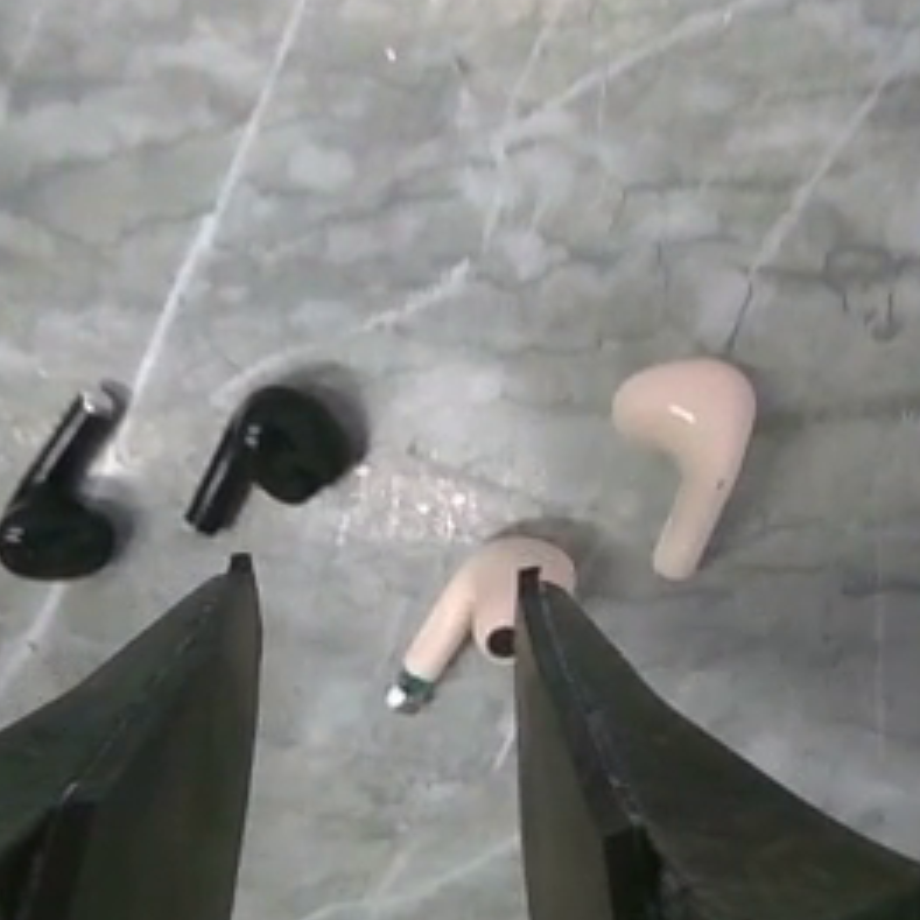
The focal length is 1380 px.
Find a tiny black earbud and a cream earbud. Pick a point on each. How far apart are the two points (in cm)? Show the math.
Tiny black earbud: at (50, 536), depth ≈ 21.6 cm
Cream earbud: at (480, 596), depth ≈ 20.0 cm
Difference across the image ≈ 6.7 cm
Depth difference = 21.6 − 20.0 = 1.6 cm
Straight-line distance = √(difference across the image² + depth difference²) = √(6.7² + 1.6²) = 6.9 cm
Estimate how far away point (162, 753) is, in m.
0.101
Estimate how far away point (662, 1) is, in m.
0.181
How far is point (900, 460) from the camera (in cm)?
18.2
